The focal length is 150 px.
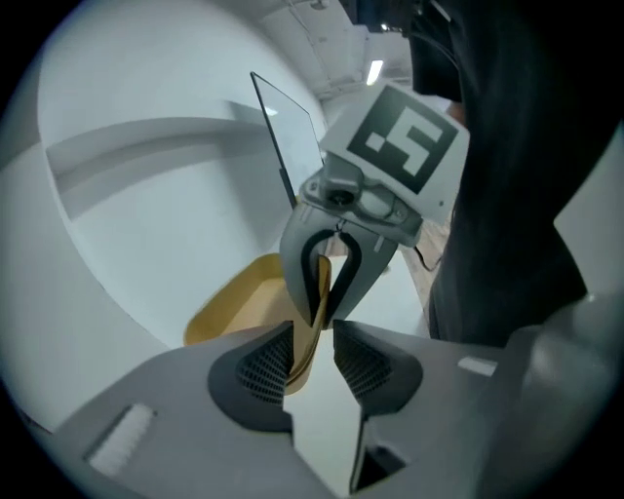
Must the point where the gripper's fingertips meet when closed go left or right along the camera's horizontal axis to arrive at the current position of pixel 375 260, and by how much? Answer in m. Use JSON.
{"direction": "right", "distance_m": 0.049}

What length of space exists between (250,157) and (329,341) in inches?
43.90

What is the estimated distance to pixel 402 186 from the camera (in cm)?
9.0

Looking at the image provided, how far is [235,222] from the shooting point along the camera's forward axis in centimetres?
75.4

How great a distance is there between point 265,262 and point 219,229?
60.1 cm

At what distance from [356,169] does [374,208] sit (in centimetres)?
3.4

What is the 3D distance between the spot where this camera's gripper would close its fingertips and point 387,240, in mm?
85

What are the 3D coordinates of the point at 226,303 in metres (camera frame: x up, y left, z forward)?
(-0.063, 0.097, 0.150)

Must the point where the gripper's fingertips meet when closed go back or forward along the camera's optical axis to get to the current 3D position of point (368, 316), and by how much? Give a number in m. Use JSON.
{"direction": "forward", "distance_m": 0.244}

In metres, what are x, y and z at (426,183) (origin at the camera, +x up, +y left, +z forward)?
(0.045, -0.080, 0.082)

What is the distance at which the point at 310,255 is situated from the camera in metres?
0.133

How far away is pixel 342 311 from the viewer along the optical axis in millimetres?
131

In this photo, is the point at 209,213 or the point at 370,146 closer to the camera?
the point at 370,146

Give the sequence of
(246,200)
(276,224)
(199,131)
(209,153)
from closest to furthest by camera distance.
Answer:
(199,131), (209,153), (246,200), (276,224)

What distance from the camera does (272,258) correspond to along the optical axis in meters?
0.207

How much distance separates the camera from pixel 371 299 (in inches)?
15.32

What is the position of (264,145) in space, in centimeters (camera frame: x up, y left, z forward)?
(84.3, 37.8, 103.0)

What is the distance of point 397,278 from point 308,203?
41.6cm

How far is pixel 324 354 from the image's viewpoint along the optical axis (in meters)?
0.309

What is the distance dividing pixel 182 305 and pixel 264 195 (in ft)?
2.822

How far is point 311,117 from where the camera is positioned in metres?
2.285

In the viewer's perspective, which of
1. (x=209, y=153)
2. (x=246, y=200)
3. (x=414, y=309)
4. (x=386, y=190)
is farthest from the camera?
(x=246, y=200)

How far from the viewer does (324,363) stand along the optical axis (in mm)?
292

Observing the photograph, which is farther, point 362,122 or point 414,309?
point 414,309

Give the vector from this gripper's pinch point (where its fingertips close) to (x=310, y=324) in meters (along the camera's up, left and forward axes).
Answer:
(-0.020, 0.008, 0.024)

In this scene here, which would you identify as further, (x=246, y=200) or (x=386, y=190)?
(x=246, y=200)

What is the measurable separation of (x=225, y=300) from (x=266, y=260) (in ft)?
0.256
